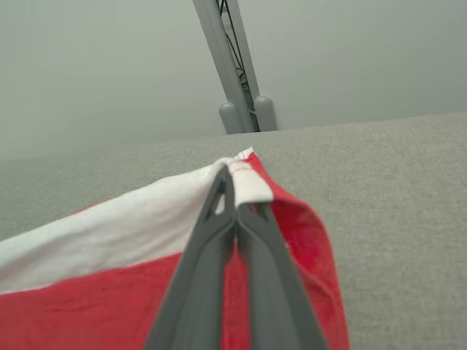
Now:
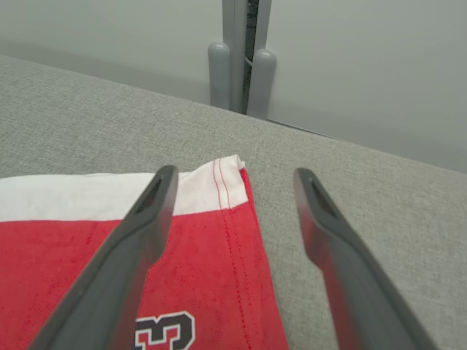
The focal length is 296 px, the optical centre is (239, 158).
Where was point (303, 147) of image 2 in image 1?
[294, 132]
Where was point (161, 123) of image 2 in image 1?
[196, 149]
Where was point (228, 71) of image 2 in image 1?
[239, 123]
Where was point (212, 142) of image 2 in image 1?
[231, 148]
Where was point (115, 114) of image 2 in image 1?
[166, 153]
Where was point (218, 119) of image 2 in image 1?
[232, 136]
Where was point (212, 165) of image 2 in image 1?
[234, 158]
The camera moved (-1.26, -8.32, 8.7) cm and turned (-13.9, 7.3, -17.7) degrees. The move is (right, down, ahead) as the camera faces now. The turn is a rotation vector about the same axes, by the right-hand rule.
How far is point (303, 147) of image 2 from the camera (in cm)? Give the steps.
Match in image 1: (294, 132)
Lens distortion: small
Corrected for the turn = (294, 132) rotated by (13.9, -7.3, 17.7) degrees = (274, 72)
Shift in y = 72 - 147 = -75 px
Pixels from centre = 72 - 158 = -86 px
Depth = (focal length × move down - pixels from centre × move ahead) / shift = (296 × (-8.32) - (-86) × 8.7) / (-75) = (-2462.72 - (-748.2)) / (-75) = -1714.52 / (-75) = 22.9 cm
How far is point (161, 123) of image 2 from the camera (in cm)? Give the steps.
Match in image 1: (196, 149)
Lens distortion: small
Corrected for the turn = (196, 149) rotated by (13.9, -7.3, 17.7) degrees = (171, 55)
Shift in y = 55 - 123 = -68 px
Pixels from centre = 55 - 158 = -103 px
Depth = (focal length × move down - pixels from centre × move ahead) / shift = (296 × (-8.32) - (-103) × 8.7) / (-68) = (-2462.72 - (-896.1)) / (-68) = -1566.62 / (-68) = 23.0 cm
